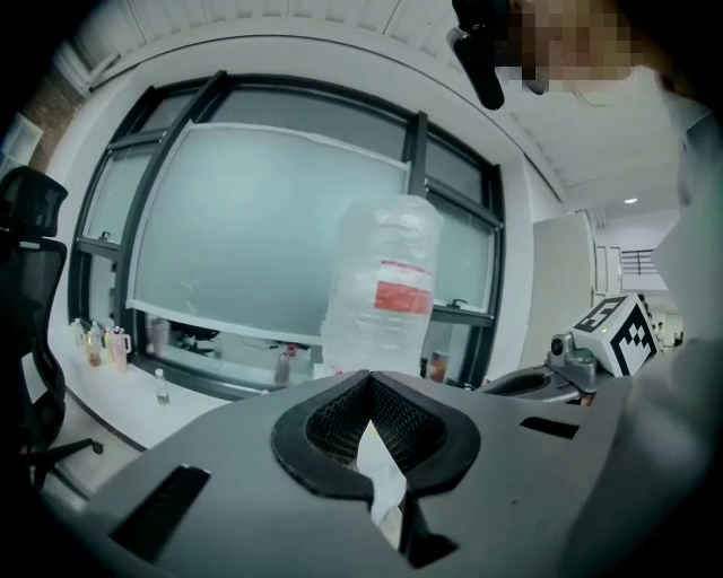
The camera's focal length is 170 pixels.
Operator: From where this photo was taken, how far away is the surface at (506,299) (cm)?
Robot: 106.5cm
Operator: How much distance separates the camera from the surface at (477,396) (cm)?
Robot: 6.2cm
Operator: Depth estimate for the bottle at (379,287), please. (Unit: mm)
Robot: 337mm
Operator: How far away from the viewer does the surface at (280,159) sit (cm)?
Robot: 76.4cm
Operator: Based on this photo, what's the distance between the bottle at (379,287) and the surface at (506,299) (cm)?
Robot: 126.5cm
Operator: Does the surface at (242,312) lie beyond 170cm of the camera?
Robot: nope
